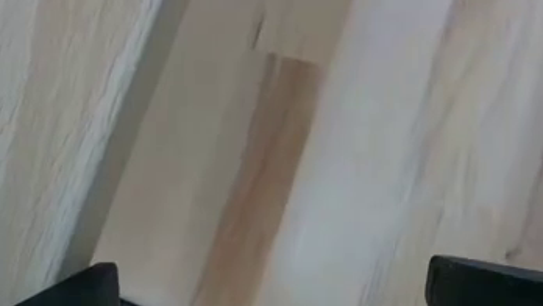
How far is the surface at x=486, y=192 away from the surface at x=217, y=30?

~14.8 cm

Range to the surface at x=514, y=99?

~23.7 cm

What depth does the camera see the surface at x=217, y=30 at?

~26.1 cm

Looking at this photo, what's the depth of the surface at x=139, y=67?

~10.1 cm

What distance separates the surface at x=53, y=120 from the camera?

~9.8 cm

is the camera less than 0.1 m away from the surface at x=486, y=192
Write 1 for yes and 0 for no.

0

